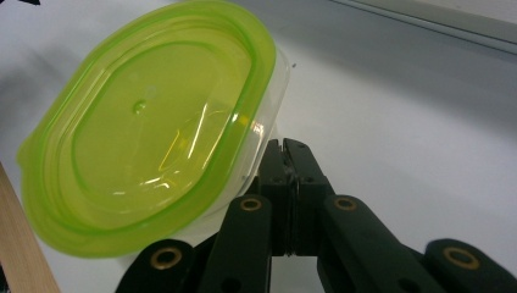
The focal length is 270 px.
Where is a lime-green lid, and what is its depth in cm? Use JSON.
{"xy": [146, 122], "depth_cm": 17.5}
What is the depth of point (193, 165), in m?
0.150
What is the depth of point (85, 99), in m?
0.193
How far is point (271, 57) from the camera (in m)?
0.167
